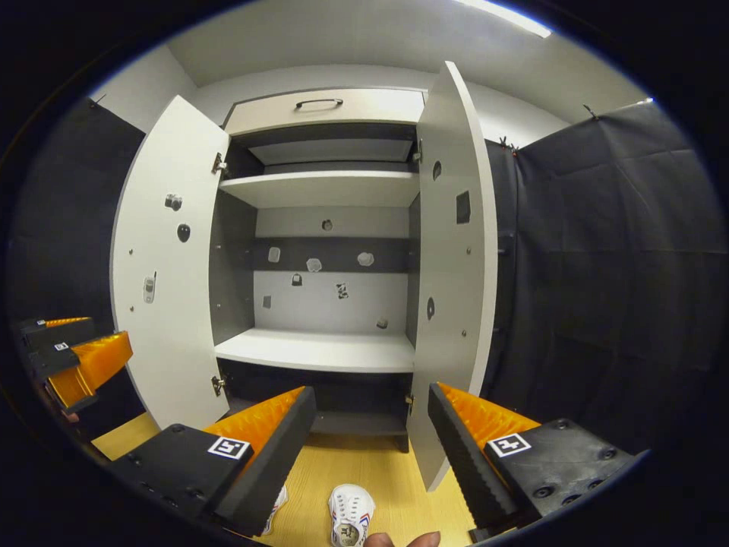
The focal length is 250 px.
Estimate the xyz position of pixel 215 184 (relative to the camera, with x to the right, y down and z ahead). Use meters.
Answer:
(-0.346, -0.234, 0.454)

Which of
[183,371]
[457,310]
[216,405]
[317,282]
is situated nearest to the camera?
[457,310]

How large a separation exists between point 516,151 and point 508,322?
45.31 inches

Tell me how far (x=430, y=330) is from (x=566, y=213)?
3.177ft

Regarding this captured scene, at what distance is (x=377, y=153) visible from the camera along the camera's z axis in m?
0.665

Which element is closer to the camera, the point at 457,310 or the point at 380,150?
the point at 457,310

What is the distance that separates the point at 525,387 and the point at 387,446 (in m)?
0.794

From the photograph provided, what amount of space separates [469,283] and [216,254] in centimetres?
54.7

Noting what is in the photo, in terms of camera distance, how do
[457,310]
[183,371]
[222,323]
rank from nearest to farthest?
1. [457,310]
2. [183,371]
3. [222,323]

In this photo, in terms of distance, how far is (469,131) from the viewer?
221mm

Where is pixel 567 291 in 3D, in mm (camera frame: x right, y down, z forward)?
(850, 78, 757)

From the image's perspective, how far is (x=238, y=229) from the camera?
2.031ft

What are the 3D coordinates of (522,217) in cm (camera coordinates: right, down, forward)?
(83.8, -34.4, 107.5)

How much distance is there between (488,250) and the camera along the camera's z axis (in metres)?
0.216

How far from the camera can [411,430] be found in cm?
42.0

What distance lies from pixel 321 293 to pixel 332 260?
0.404 ft

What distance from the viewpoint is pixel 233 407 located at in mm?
491

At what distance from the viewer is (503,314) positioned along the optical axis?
1.076 m

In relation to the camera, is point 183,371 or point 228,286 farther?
point 228,286

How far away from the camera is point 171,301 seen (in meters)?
0.340

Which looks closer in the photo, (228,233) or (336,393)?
(228,233)

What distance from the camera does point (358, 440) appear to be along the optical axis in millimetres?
549

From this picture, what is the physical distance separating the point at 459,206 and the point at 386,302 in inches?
20.26
